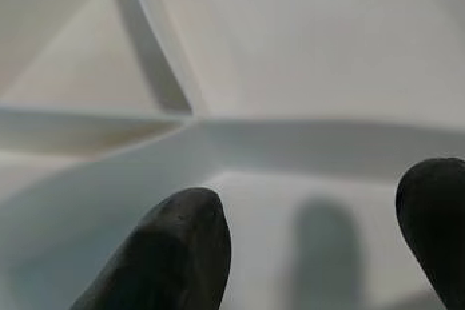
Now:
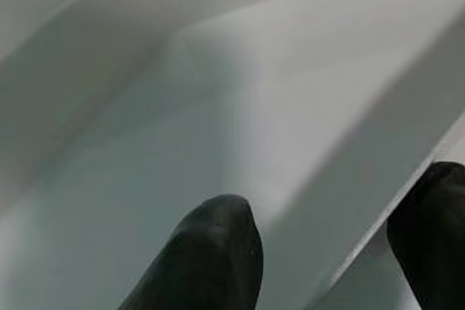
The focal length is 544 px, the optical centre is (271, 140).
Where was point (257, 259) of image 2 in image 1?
on the gripper
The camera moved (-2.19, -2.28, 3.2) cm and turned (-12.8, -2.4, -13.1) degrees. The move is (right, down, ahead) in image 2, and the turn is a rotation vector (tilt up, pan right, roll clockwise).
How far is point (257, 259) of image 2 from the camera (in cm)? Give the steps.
Same point in image 1: it moves with the camera, so can't triangulate
Depth ≈ 9.2 cm
